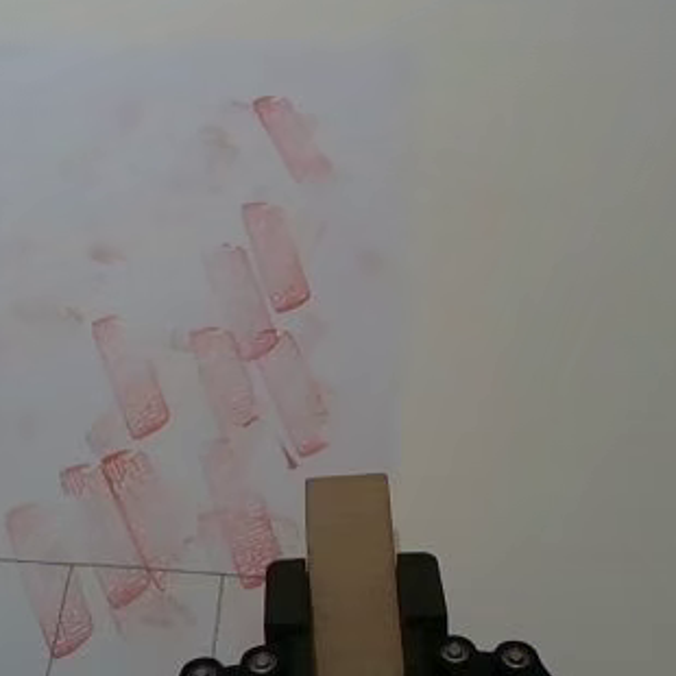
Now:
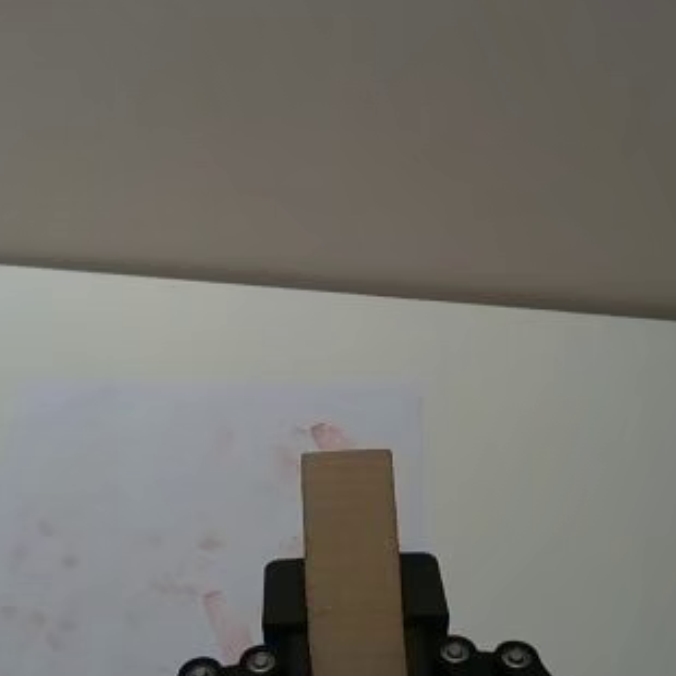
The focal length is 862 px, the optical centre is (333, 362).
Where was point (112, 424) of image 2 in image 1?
out of view
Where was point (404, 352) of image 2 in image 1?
[382, 5]
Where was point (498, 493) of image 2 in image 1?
[512, 185]
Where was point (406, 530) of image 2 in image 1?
[383, 233]
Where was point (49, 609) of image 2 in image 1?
out of view
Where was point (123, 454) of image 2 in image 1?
out of view
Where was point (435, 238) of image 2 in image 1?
out of view
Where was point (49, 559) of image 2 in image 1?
out of view
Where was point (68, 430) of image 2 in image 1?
out of view
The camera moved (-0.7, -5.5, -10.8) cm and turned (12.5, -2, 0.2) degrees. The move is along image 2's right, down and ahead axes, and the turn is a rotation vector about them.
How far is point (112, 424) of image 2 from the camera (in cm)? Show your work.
Match in image 1: out of view, so can't triangulate
Depth ≈ 41.6 cm
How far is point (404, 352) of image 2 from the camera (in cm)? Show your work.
Match in image 1: (382, 5)
Lens distortion: small
Corrected for the turn = (382, 5) rotated by (-12.5, 2, -0.2) degrees = (408, 209)
Disparity in y = 209 - 352 = -143 px
Pixels from centre = 209 - 362 = -153 px
Depth = (focal length × move down - pixels from centre × move ahead) / disparity = (862 × (-5.5) - (-153) × (-10.8)) / (-143) = (-4741 - 1652.4) / (-143) = -6393.4 / (-143) = 44.7 cm
